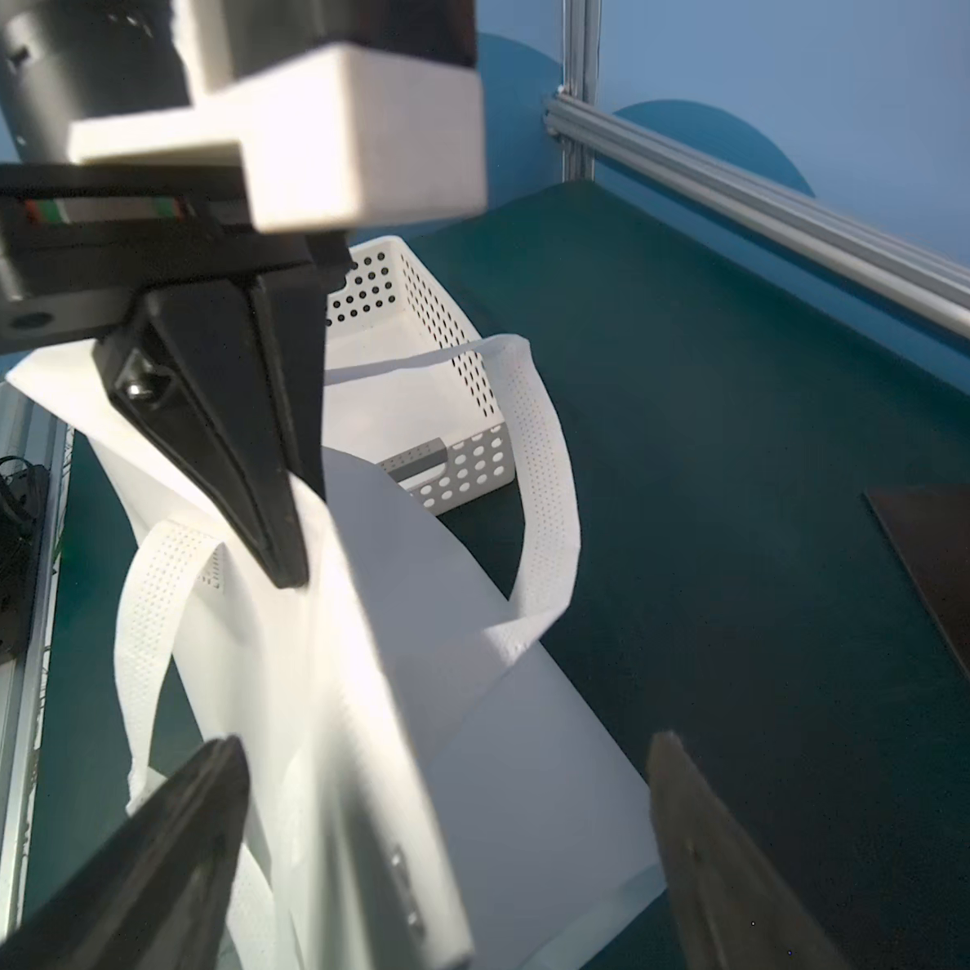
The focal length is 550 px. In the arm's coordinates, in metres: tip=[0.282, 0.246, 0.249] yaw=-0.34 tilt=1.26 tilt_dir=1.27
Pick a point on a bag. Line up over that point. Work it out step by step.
Bag: at (345, 889)
Going straight down, the gripper lands at: (508, 960)
Gap right in the image ≈ -0.026 m
Gap up in the image ≈ -0.009 m (as if seen from straight overhead; perspective puts the point's pixel above the landing spot)
Image right, in the arm's axes = (cos(yaw), sin(yaw)) = (cos(-0.34), sin(-0.34)) = (0.943, -0.333)
Image up, in the arm's axes = (-sin(yaw), cos(yaw)) = (0.333, 0.943)
Move = gap right · image right + gap up · image up = -0.026 · (0.943, -0.333) + (-0.009) · (0.333, 0.943) = (-0.028, 0.000) m
New position = tip + move = (0.282, 0.246) + (-0.028, 0.000) = (0.254, 0.246) m
Distance to move = √((-0.028)² + 0.000²) = 0.028 m
Lined up already (within 0.02 m)? 0.028 ≥ 0.02, so no
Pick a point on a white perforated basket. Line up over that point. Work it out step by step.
White perforated basket: at (438, 457)
Going straight down, the gripper lands at: (508, 960)
Gap right in the image ≈ -0.023 m
Gap up in the image ≈ 0.236 m
Image right, in the arm's axes = (cos(yaw), sin(yaw)) = (cos(-0.34), sin(-0.34)) = (0.943, -0.333)
Image up, in the arm's axes = (-sin(yaw), cos(yaw)) = (0.333, 0.943)
Move = gap right · image right + gap up · image up = -0.023 · (0.943, -0.333) + 0.236 · (0.333, 0.943) = (0.057, 0.230) m
New position = tip + move = (0.282, 0.246) + (0.057, 0.230) = (0.339, 0.476) m
Distance to move = √(0.057² + 0.230²) = 0.237 m
Lined up already (within 0.02 m)? 0.237 ≥ 0.02, so no
